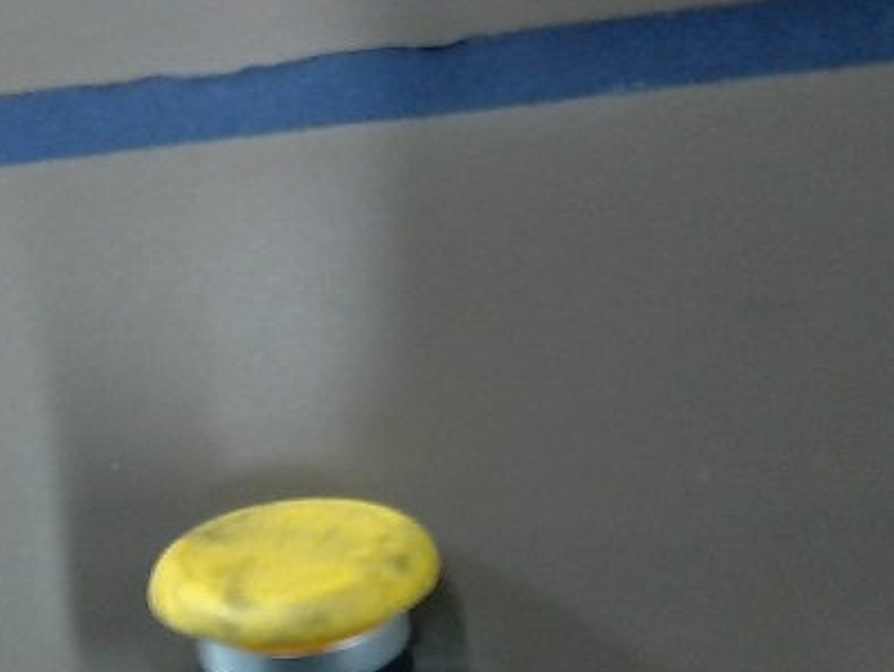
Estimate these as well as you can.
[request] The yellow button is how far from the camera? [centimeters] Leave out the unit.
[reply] 13.3
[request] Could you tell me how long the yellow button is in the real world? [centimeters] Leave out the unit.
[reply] 3.8
